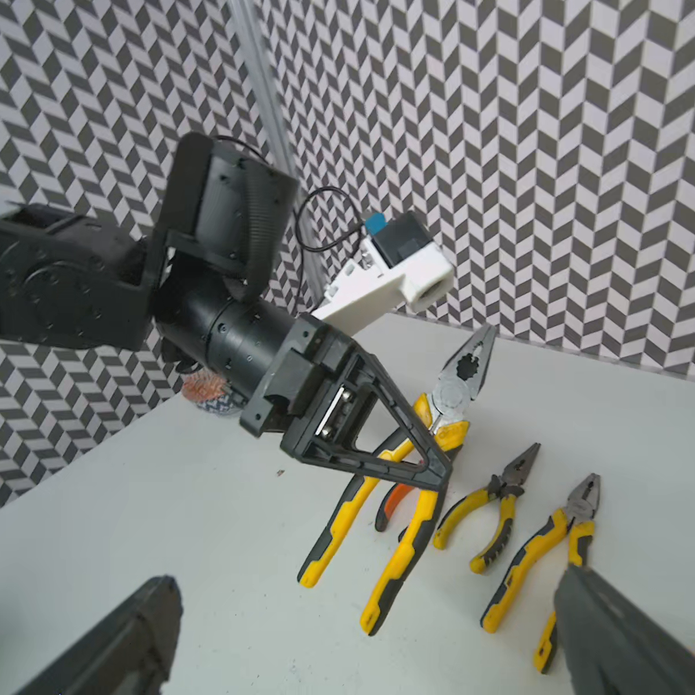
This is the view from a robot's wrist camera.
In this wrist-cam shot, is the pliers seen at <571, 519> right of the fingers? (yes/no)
yes
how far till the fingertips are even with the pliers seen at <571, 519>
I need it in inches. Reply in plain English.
For the fingertips to be even with the pliers seen at <571, 519>, the arm must advance 7.3 in.
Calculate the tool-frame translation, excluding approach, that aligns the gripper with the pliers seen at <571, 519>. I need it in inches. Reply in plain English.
The alignment correction needed for the pliers seen at <571, 519> in the gripper frame is 7.8 in to the right and 7.0 in down.
